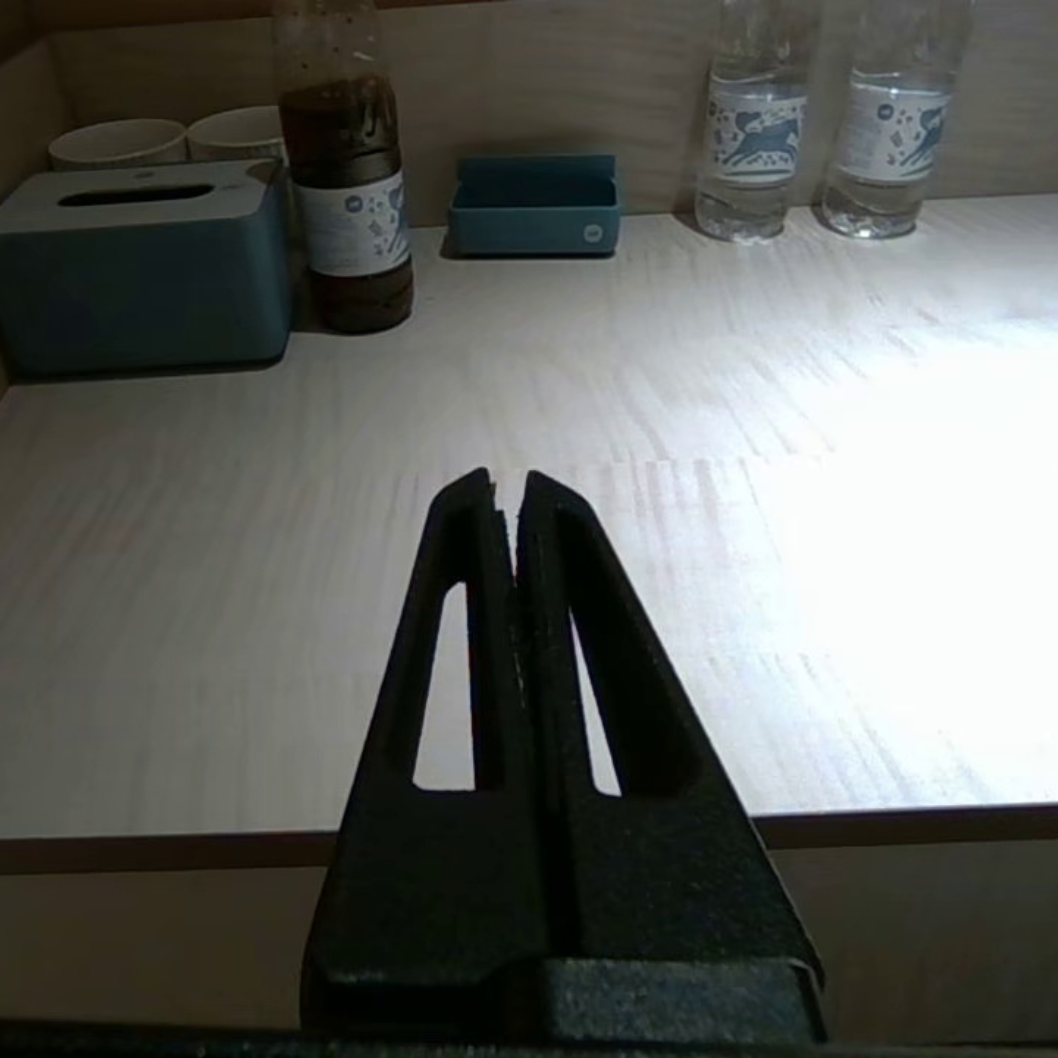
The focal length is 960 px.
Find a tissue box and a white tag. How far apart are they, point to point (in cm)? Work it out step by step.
Tissue box: at (128, 254), depth ≈ 51.0 cm
White tag: at (350, 218), depth ≈ 53.5 cm
Difference in the image plane ≈ 12.0 cm
Depth difference = 53.5 - 51.0 = 2.5 cm
Total distance = √(difference in the image plane² + depth difference²) = √(12.0² + 2.5²) = 12.3 cm
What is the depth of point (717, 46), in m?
0.61
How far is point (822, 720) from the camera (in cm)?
33.1
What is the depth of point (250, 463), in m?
0.48
